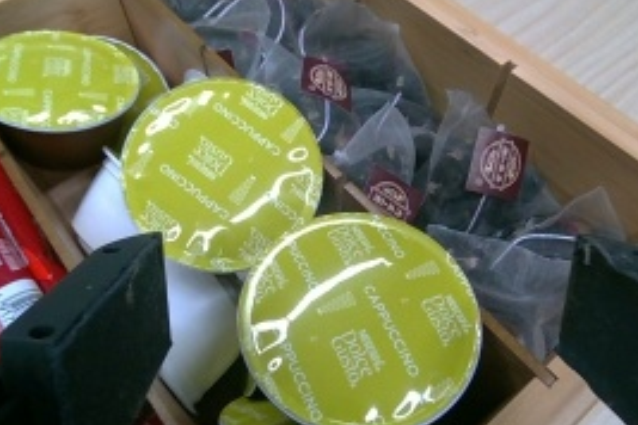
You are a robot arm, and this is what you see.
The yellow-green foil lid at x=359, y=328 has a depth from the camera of 0.11 m.
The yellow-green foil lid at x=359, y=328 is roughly 0.05 m across.
